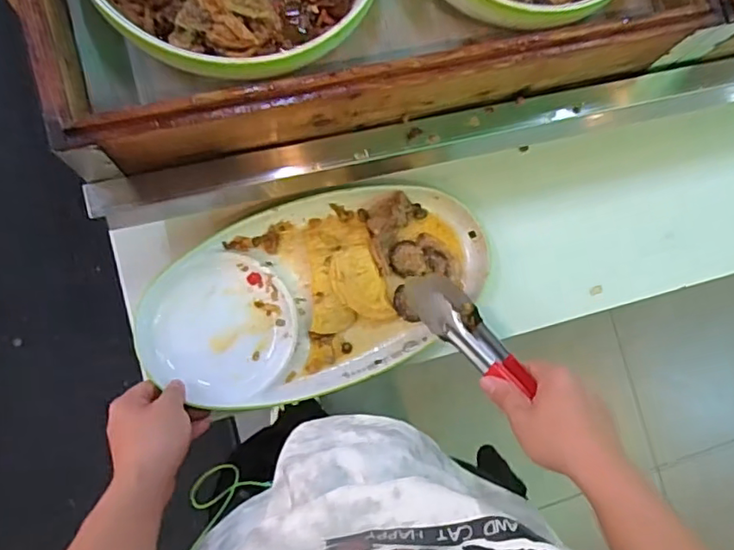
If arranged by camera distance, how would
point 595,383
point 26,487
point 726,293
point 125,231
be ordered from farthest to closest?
point 26,487 > point 726,293 > point 595,383 > point 125,231

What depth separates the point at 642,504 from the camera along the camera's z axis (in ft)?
1.295

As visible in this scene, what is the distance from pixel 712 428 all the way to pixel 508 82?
1.364 meters

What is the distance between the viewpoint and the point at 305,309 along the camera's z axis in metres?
0.603

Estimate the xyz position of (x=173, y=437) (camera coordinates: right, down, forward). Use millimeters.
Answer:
(-162, 137, 489)

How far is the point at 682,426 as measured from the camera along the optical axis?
1483 mm

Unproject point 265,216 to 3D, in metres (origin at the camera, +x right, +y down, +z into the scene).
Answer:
(-0.105, -0.060, 0.604)

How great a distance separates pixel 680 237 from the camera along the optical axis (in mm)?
743

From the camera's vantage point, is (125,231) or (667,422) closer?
(125,231)

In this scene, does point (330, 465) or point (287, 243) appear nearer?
point (330, 465)

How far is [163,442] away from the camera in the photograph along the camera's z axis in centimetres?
48.1

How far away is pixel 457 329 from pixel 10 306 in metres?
1.851

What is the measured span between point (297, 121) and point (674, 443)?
4.708 ft

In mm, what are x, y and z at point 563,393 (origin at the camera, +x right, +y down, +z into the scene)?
(159, 96, 462)

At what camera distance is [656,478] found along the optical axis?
1.375 meters

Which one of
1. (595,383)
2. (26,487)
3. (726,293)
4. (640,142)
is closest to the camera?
(640,142)

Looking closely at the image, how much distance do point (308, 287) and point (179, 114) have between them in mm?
235

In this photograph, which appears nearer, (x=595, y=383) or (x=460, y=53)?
(x=460, y=53)

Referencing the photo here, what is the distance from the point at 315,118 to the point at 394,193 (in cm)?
16.6

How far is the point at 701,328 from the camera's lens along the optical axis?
1.486 meters

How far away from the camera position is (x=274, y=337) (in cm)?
59.7

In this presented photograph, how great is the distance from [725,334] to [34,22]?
1.617 m

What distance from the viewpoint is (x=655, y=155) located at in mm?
747
